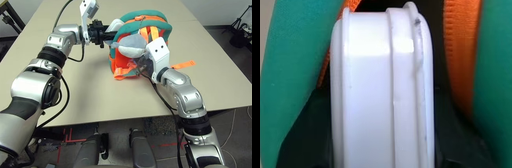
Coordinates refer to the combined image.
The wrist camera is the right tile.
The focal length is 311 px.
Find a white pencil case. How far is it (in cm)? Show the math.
Location: (385, 116)
Edges: (331, 110), (433, 108)
Apparent span = √((433 - 331)² + (110 - 108)²) = 102 px
Physical span ≈ 2.7 cm
Depth = focal length · physical span / apparent span = 311 · 2.7 / 102 = 8.2 cm
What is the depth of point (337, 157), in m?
0.08
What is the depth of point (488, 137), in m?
0.09
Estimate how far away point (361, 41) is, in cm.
8.5
